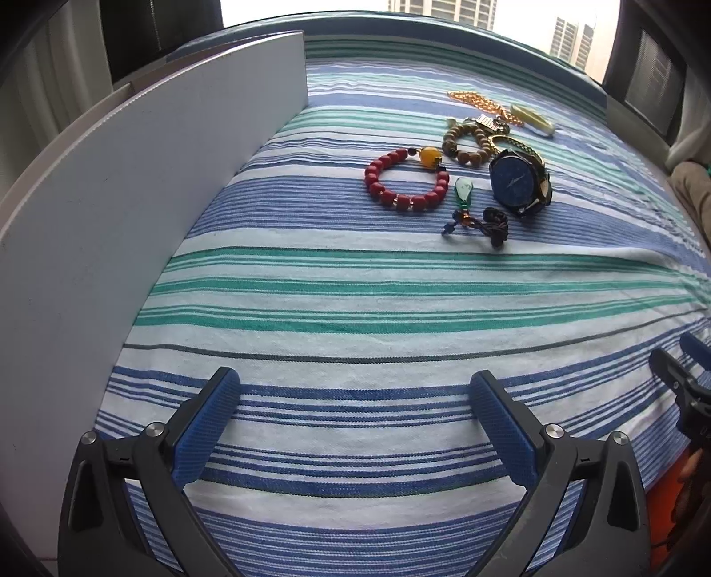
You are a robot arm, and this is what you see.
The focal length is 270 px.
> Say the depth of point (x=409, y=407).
10.5 centimeters.
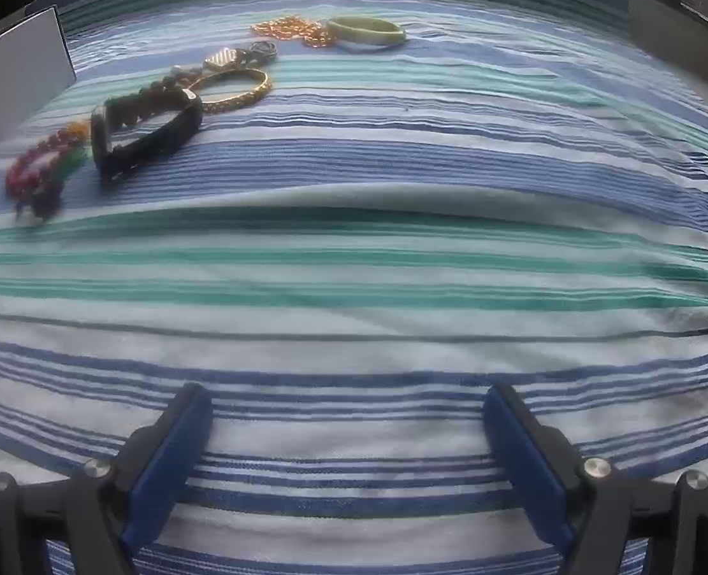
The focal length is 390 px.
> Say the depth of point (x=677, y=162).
21.9 centimeters.
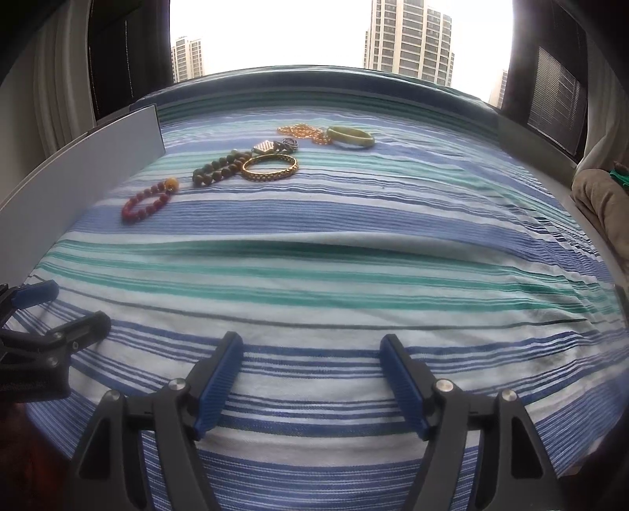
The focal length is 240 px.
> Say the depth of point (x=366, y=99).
54.5 centimeters.
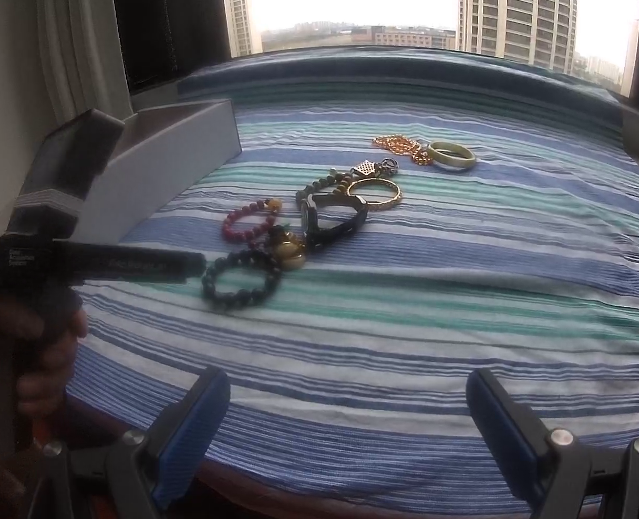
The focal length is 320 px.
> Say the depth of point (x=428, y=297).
26.1 centimeters.
